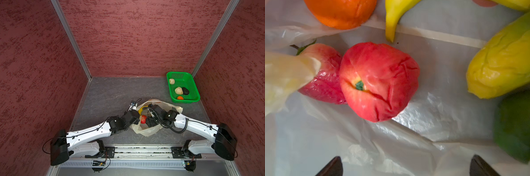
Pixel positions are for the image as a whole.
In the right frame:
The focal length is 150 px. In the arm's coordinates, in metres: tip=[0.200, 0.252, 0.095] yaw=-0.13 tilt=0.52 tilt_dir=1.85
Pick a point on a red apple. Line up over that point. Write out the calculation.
Red apple: pixel (378, 82)
Where the gripper would land: (418, 126)
Error right in the picture: about -0.023 m
Error up in the picture: about 0.048 m
Picture right, in the arm's axes = (cos(yaw), sin(yaw)) = (cos(-0.13), sin(-0.13)) = (0.992, -0.130)
Picture up, in the arm's axes = (-sin(yaw), cos(yaw)) = (0.130, 0.992)
Move = error right * picture right + error up * picture up = -0.023 * (0.992, -0.130) + 0.048 * (0.130, 0.992) = (-0.017, 0.051) m
Target = tip + move = (0.200, 0.252) + (-0.017, 0.051) = (0.183, 0.303) m
Distance to move = sqrt((-0.017)^2 + 0.051^2) = 0.054 m
Lined up already (within 0.02 m)? 0.054 >= 0.02, so no
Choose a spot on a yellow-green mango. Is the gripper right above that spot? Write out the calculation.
Yellow-green mango: pixel (516, 55)
Where the gripper would land: (418, 126)
Error right in the picture: about 0.083 m
Error up in the picture: about 0.068 m
Picture right, in the arm's axes = (cos(yaw), sin(yaw)) = (cos(-0.13), sin(-0.13)) = (0.992, -0.130)
Picture up, in the arm's axes = (-sin(yaw), cos(yaw)) = (0.130, 0.992)
Move = error right * picture right + error up * picture up = 0.083 * (0.992, -0.130) + 0.068 * (0.130, 0.992) = (0.091, 0.057) m
Target = tip + move = (0.200, 0.252) + (0.091, 0.057) = (0.291, 0.309) m
Distance to move = sqrt(0.091^2 + 0.057^2) = 0.107 m
Lined up (within 0.02 m)? 0.107 >= 0.02, so no
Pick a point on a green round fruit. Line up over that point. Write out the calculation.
Green round fruit: pixel (528, 121)
Where the gripper would land: (418, 126)
Error right in the picture: about 0.090 m
Error up in the picture: about 0.019 m
Picture right, in the arm's axes = (cos(yaw), sin(yaw)) = (cos(-0.13), sin(-0.13)) = (0.992, -0.130)
Picture up, in the arm's axes = (-sin(yaw), cos(yaw)) = (0.130, 0.992)
Move = error right * picture right + error up * picture up = 0.090 * (0.992, -0.130) + 0.019 * (0.130, 0.992) = (0.092, 0.007) m
Target = tip + move = (0.200, 0.252) + (0.092, 0.007) = (0.292, 0.259) m
Distance to move = sqrt(0.092^2 + 0.007^2) = 0.092 m
Lined up already (within 0.02 m)? 0.092 >= 0.02, so no
